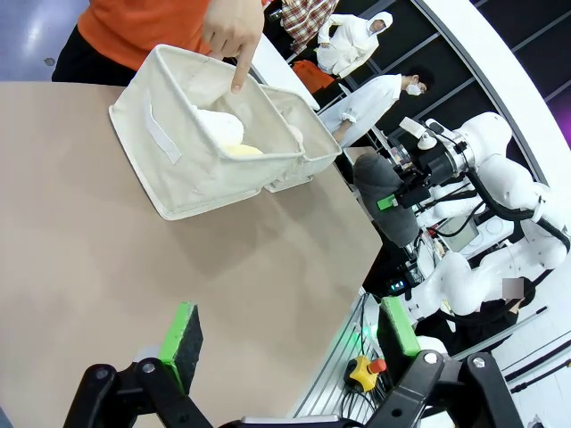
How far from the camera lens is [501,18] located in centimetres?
280.1

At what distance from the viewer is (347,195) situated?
1.136m

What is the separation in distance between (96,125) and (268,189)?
389mm

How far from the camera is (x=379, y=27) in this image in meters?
2.686

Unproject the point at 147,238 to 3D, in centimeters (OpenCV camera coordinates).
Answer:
(-17.6, 2.5, 39.0)

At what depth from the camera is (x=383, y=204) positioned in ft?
1.982

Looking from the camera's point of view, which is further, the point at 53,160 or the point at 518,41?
the point at 518,41

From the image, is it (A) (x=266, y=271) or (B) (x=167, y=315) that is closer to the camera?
(B) (x=167, y=315)

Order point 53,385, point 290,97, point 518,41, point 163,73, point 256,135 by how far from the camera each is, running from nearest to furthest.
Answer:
point 53,385 → point 163,73 → point 256,135 → point 290,97 → point 518,41

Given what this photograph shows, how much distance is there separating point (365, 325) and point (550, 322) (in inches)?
107.28

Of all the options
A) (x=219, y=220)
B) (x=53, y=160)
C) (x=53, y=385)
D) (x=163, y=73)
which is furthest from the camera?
(x=219, y=220)

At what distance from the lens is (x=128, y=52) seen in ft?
1.922

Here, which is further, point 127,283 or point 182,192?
point 182,192

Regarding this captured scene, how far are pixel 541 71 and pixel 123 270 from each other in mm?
4514

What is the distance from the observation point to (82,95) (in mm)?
409

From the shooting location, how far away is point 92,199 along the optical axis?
349 mm

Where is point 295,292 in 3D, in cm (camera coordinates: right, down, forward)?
(2.0, 13.3, 58.3)

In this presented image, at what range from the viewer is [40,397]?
191mm

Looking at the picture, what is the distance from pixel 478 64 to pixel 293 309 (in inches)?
162.16

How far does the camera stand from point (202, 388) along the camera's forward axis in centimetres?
33.2

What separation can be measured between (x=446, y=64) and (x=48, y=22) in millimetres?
4221

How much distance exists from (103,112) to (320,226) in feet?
1.860

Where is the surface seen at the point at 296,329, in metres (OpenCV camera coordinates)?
(0.020, 0.185, 0.522)
